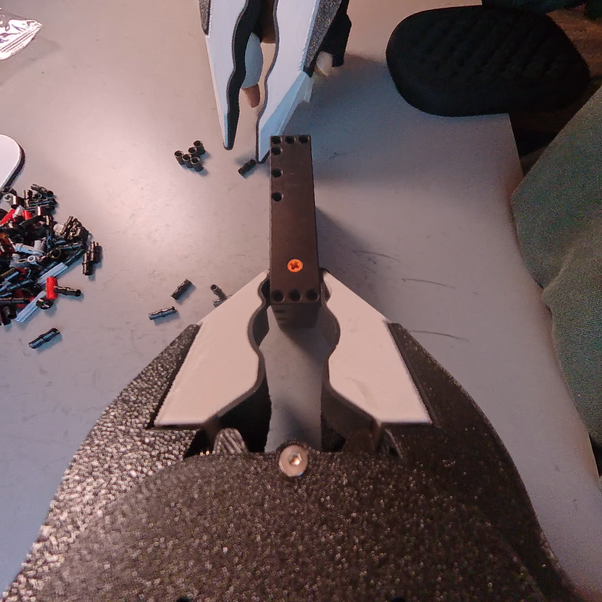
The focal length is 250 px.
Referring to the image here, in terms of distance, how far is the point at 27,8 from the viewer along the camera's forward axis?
27.5cm

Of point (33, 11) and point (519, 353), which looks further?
point (33, 11)

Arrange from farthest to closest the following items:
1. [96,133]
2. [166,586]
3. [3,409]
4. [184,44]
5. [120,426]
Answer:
[184,44] → [96,133] → [3,409] → [120,426] → [166,586]

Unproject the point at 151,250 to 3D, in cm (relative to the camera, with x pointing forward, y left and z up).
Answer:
(18.8, 11.1, 3.8)

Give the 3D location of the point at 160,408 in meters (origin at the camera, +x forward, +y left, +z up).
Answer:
(0.066, 0.037, -0.028)

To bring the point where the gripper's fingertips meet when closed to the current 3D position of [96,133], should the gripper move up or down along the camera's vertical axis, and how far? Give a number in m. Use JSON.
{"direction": "up", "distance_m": 0.133}

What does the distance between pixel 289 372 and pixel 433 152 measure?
0.22 metres

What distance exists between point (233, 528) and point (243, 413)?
26 mm

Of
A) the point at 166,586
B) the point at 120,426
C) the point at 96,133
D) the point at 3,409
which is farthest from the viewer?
the point at 96,133

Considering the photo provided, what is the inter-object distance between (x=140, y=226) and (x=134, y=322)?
0.07m

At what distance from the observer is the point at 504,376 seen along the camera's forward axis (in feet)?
0.53

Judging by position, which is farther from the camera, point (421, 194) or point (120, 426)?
point (421, 194)

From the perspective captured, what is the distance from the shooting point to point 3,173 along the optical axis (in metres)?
0.20

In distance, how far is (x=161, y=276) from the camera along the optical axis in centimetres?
18.1

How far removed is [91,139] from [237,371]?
0.27 m

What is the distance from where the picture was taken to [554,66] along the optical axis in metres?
0.23

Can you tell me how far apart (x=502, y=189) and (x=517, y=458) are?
197 mm

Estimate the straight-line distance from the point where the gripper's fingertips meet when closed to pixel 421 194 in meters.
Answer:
0.13

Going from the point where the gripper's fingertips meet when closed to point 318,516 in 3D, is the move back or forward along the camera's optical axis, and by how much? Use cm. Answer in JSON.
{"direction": "back", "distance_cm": 10.8}

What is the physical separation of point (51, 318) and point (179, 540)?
0.20 meters

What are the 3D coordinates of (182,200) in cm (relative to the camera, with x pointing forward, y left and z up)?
(20.2, 9.5, 8.0)

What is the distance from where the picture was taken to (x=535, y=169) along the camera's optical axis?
0.595ft

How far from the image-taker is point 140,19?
27.2 centimetres

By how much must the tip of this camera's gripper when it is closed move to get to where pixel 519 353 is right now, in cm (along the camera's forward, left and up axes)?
(1.3, -14.3, -4.9)

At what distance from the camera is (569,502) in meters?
0.14

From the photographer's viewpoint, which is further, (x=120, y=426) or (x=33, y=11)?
(x=33, y=11)

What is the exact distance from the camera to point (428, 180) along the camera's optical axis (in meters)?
0.21
